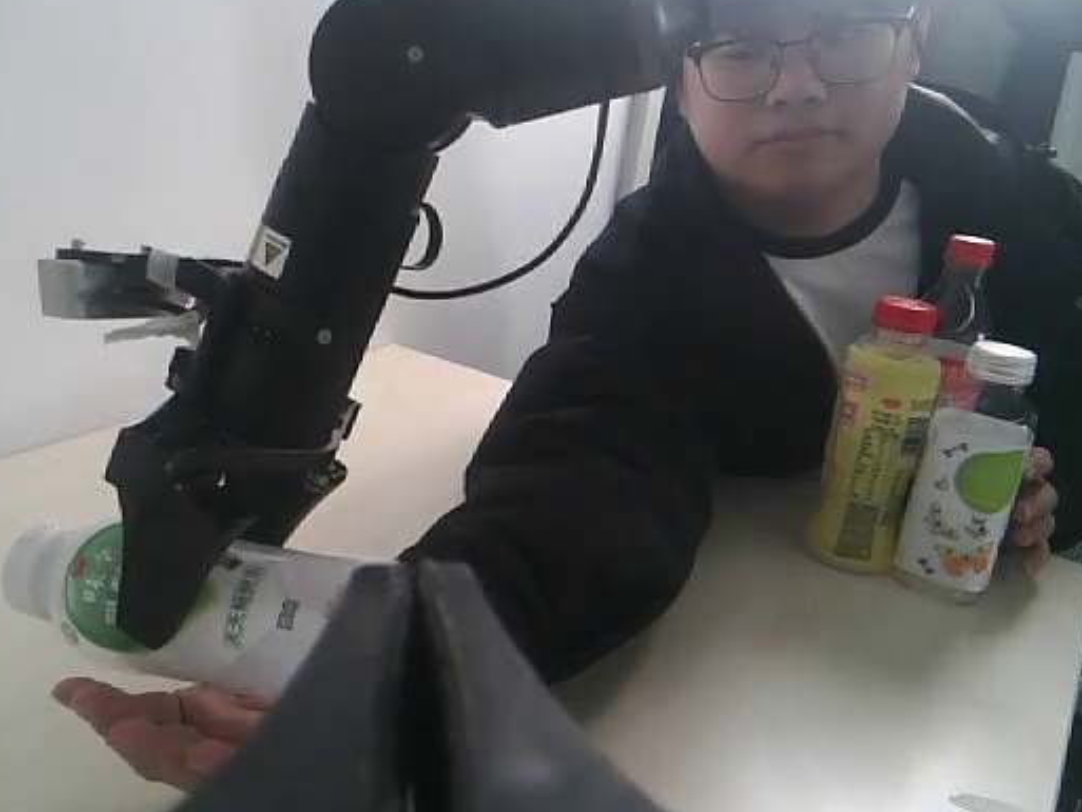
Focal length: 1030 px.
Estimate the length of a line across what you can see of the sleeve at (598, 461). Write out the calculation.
Physical span ≈ 15.3 cm
Endpoints: (504, 404), (706, 526)
Span in pixels = √((706 − 504)² + (526 − 404)²) = 236 px
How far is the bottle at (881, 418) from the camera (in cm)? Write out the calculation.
Physical span ≈ 19.6 cm
Endpoints: (847, 570), (908, 301)
Span in pixels = √((908 − 847)² + (570 − 301)²) = 276 px
Depth = focal length × physical span / span in pixels = 1030 × 19.6 / 276 = 73.1 cm
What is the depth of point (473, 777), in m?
0.075
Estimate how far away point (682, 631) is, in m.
0.649
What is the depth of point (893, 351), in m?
0.707
